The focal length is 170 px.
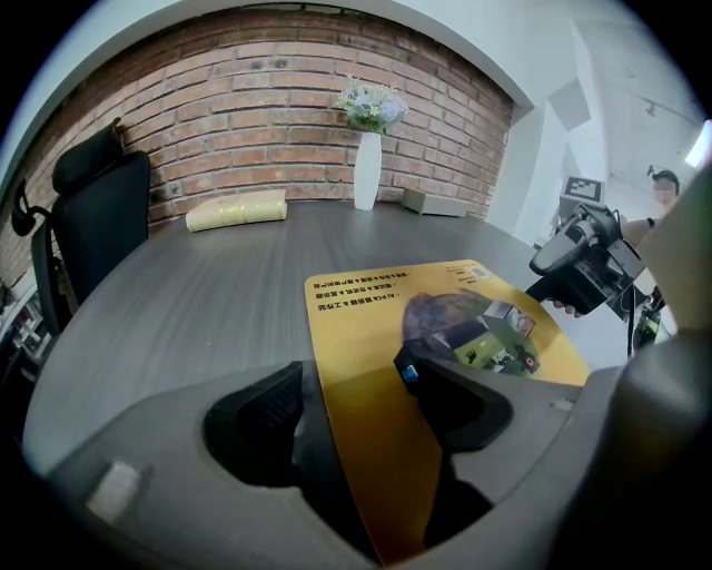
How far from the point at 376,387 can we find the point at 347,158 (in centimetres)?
61.2

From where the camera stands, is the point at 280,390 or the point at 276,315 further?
the point at 276,315

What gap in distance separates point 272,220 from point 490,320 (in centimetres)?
42.7

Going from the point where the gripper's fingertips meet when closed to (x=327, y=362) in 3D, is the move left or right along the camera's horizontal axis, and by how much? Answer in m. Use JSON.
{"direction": "left", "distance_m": 0.031}

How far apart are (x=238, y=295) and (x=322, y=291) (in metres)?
0.091

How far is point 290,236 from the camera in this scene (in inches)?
11.04

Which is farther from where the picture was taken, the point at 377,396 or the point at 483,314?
the point at 483,314

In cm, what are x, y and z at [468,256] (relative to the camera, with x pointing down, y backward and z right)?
(-4.4, -28.6, 21.0)

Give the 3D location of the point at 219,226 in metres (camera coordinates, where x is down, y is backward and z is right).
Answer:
(-0.118, -0.298, -0.307)

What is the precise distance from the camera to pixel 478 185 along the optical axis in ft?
2.253

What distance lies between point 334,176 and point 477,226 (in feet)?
1.750

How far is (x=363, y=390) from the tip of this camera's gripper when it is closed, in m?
0.023

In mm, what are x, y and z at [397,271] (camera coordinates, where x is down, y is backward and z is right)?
(-11, -216, 51)

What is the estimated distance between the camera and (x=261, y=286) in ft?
0.559

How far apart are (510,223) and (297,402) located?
1.108 meters

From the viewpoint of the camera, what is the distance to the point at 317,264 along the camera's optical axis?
8.49 inches

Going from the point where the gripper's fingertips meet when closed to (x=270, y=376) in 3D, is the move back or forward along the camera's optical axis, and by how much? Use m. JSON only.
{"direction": "back", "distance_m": 0.043}

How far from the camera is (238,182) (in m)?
0.415

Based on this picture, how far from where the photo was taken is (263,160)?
407 millimetres

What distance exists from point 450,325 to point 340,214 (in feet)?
1.197

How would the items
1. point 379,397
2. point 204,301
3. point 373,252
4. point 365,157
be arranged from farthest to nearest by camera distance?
1. point 365,157
2. point 373,252
3. point 204,301
4. point 379,397

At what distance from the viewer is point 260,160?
0.404 meters

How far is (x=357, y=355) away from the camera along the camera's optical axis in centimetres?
11.9

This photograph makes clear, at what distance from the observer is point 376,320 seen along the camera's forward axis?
0.147 metres

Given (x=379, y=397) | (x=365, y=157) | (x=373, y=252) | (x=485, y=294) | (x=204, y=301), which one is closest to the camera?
(x=379, y=397)

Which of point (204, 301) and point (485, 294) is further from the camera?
point (485, 294)

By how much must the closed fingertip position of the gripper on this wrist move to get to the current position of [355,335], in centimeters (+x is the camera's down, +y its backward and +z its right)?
(-0.8, -2.3, -1.1)
